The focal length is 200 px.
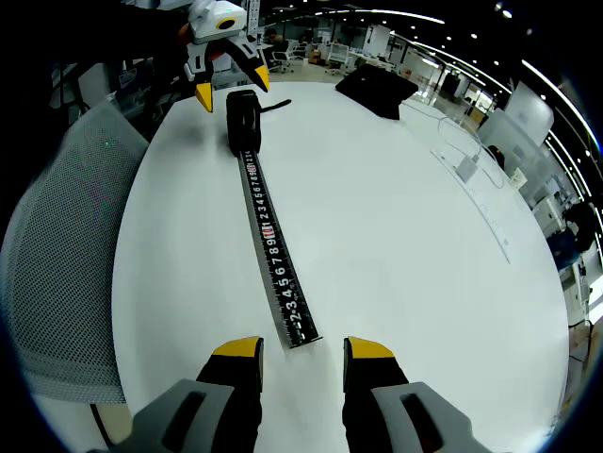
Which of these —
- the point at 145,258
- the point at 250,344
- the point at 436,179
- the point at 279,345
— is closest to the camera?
the point at 250,344

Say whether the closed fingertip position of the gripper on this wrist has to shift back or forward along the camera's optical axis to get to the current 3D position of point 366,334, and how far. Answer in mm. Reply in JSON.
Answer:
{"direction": "forward", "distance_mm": 25}

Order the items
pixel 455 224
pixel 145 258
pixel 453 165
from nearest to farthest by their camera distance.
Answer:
pixel 145 258 → pixel 455 224 → pixel 453 165

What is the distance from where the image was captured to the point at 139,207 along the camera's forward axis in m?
0.193

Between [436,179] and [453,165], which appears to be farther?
[453,165]

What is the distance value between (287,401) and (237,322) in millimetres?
77

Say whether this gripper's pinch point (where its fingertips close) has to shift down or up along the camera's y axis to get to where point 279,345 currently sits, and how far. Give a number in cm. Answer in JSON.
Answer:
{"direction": "down", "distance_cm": 2.3}

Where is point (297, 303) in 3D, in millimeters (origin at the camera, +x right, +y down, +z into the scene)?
(-6, 51, 150)

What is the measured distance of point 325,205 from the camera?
216 millimetres

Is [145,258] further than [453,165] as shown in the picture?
No

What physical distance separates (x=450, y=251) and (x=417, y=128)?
0.349 meters

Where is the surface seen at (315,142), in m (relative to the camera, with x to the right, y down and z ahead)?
(0.016, -0.147, 0.280)

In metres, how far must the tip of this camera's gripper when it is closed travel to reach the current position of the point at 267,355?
0.046

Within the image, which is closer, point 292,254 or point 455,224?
point 292,254

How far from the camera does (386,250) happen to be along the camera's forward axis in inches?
7.64

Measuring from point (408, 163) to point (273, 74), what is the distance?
3.635 meters

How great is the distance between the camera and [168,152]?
0.254 meters

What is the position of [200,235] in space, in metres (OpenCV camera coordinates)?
(-0.106, -0.003, 0.182)

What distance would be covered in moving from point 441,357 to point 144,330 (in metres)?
0.287

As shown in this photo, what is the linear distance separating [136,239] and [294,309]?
19.6cm

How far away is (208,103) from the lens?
8.23 inches

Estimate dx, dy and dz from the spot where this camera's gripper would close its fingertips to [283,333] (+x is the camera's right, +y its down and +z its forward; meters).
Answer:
(-0.021, 0.014, 0.020)

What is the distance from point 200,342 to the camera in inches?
5.21

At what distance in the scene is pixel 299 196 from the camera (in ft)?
0.718

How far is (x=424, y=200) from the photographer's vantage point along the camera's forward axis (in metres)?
0.241

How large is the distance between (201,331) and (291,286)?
0.287 feet

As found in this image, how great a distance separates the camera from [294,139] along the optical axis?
0.919ft
